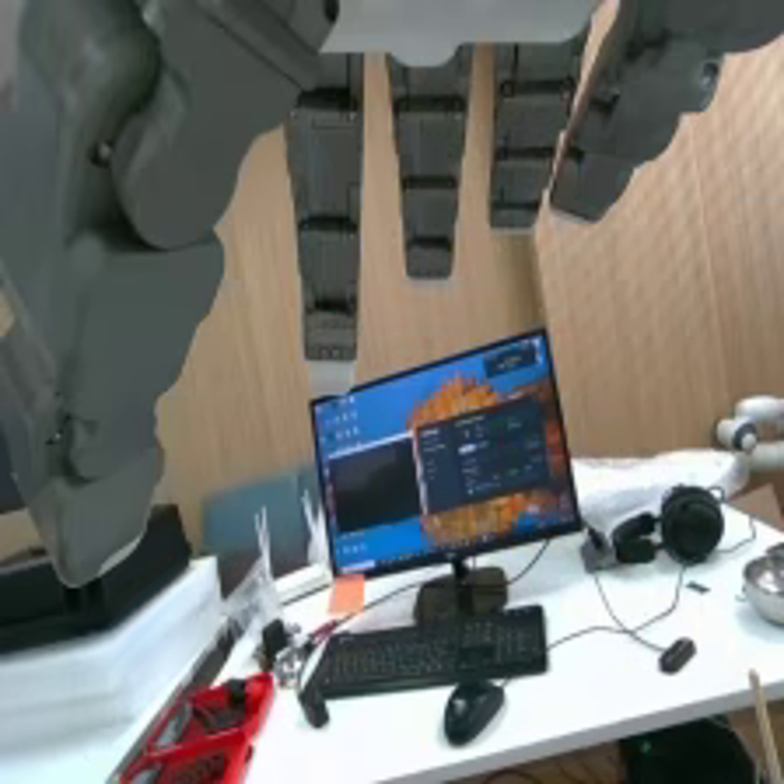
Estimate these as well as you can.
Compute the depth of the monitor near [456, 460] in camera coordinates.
105.3 centimetres

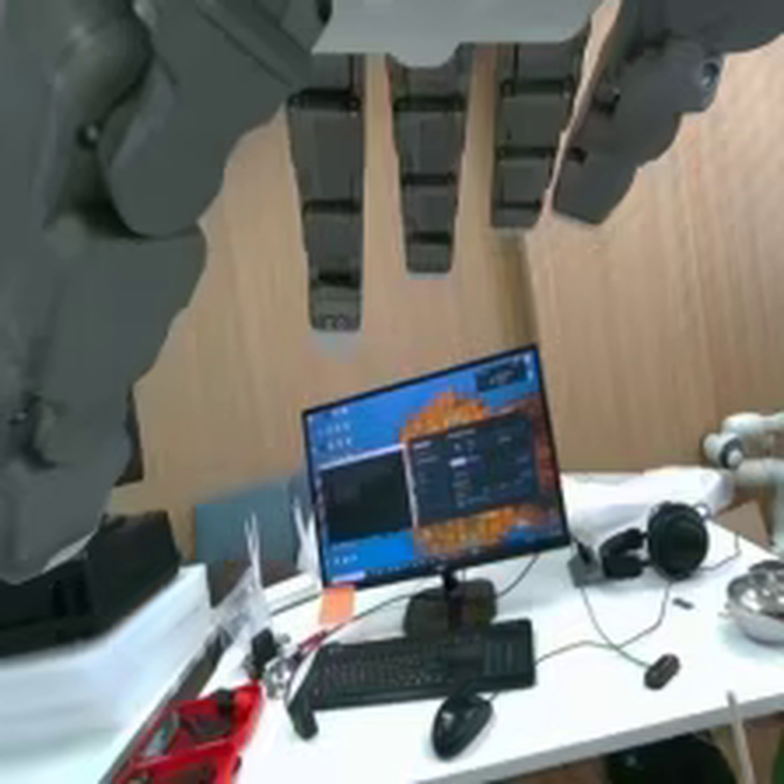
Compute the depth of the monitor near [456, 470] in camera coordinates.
105.8 centimetres

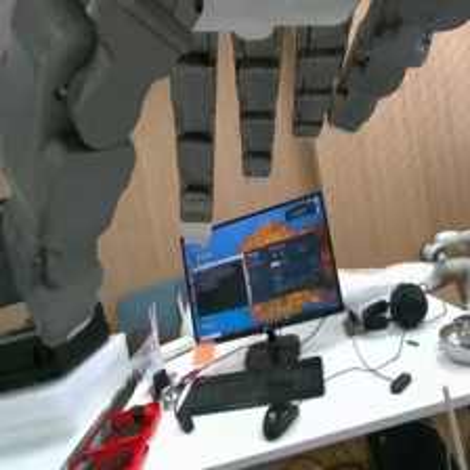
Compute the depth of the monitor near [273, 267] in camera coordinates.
105.1 centimetres

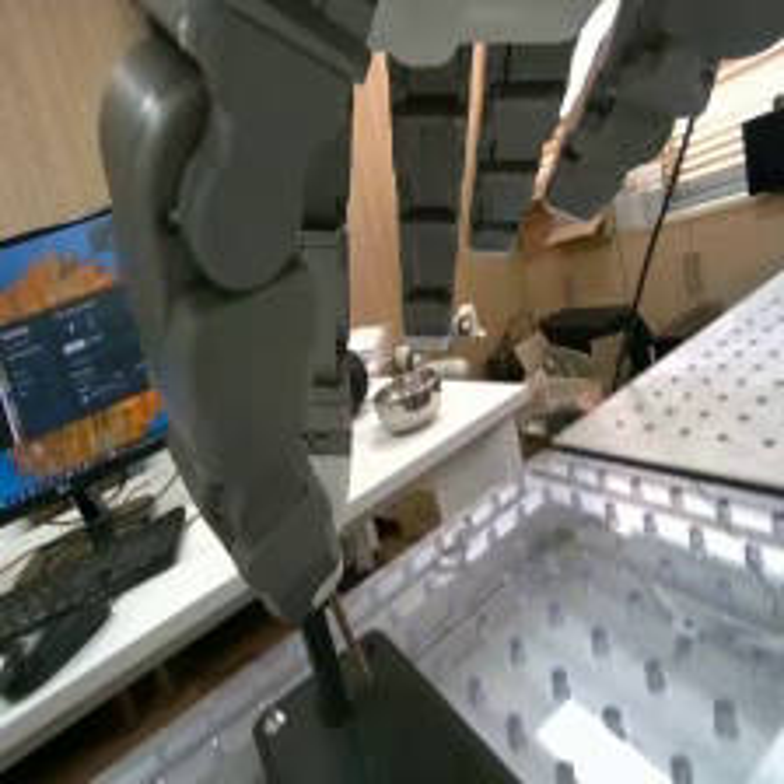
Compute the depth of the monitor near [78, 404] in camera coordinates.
79.9 centimetres

